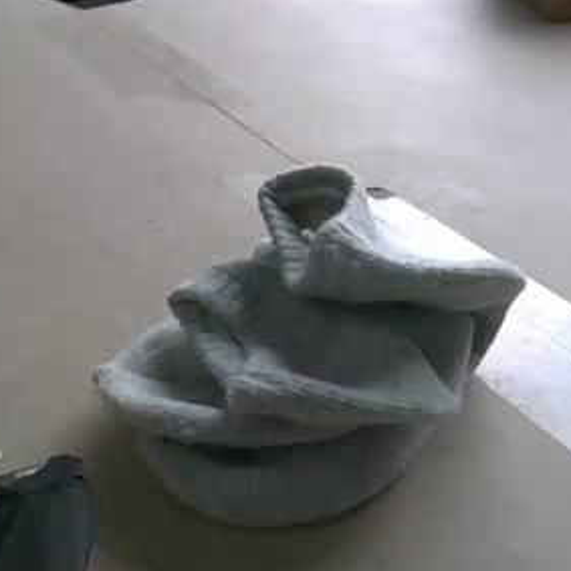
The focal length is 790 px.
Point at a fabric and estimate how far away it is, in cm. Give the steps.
Location: (303, 368)
Endpoints: (217, 267), (420, 449)
Size in pixels = sqrt((420 - 217)^2 + (449 - 267)^2) = 273 px
Real size: about 8.0 cm
Depth = focal length * real size / size in pixels = 790 * 8.0 / 273 = 23.2 cm
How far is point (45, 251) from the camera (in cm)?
31.3
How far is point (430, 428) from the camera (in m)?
0.23
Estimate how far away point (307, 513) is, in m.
0.22
